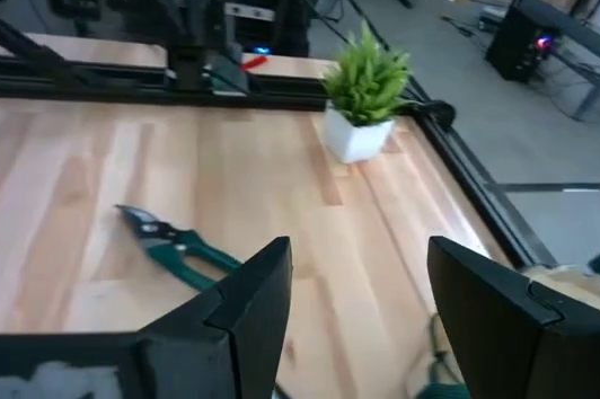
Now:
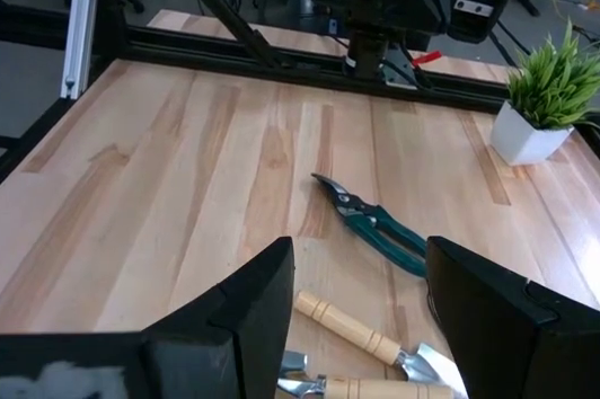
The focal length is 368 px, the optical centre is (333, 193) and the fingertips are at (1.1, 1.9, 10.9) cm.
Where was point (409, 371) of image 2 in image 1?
out of view
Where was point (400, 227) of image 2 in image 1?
[212, 250]
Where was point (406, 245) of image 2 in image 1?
[222, 268]
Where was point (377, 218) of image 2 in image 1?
[187, 244]
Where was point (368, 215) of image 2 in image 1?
[176, 243]
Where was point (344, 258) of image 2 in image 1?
[147, 299]
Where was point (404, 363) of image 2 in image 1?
out of view
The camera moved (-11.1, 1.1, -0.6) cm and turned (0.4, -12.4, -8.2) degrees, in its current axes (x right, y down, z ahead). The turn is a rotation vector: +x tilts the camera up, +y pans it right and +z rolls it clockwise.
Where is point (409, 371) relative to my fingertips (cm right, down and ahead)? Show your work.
Same point in image 1: out of view, so can't triangulate
Depth ≈ 27.4 cm
Right of the camera ≈ 5.7 cm
Down from the camera ≈ 13.4 cm
From the fingertips = (right, down, depth) - fingertips = (5.7, 13.4, 27.4) - (1.1, 1.9, 10.9) = (4.6, 11.5, 16.5) cm
Between the fingers? no
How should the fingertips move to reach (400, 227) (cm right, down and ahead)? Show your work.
Same point in image 1: (212, 250)
Lens distortion: small
Corrected for the turn = (212, 250) rotated by (-0.4, 12.4, 8.2) degrees = (289, 238)
Shift in x = 289 - 400 = -111 px
Pixels from centre = 289 - 333 = -44 px
Depth = (focal length · move right - pixels from centre · move ahead) / shift = (368 · (-11.1) - (-44) · (-0.6)) / (-111) = (-4084.8 - 26.4) / (-111) = -4111.2 / (-111) = 37.0 cm
Right of the camera = (x - centre x) · depth / focal length = (400 - 333) · 37.0 / 368 = 6.7 cm
Down from the camera = (y - centre y) · depth / focal length = (227 - 193) · 37.0 / 368 = 3.4 cm
From the fingertips = (right, down, depth) - fingertips = (6.7, 3.4, 37.0) - (1.1, 1.9, 10.9) = (5.6, 1.5, 26.1) cm
Between the fingers? no
